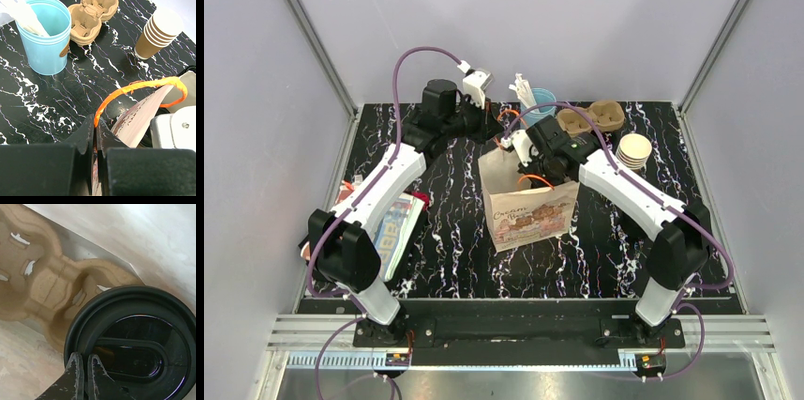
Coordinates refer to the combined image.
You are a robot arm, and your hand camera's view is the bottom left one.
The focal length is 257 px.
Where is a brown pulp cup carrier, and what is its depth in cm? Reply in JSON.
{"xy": [7, 270], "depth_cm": 26.7}
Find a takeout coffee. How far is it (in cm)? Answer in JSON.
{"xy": [152, 356], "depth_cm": 15.4}
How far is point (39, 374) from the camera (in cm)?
21.5
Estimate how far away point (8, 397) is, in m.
0.164
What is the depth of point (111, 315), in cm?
14.7
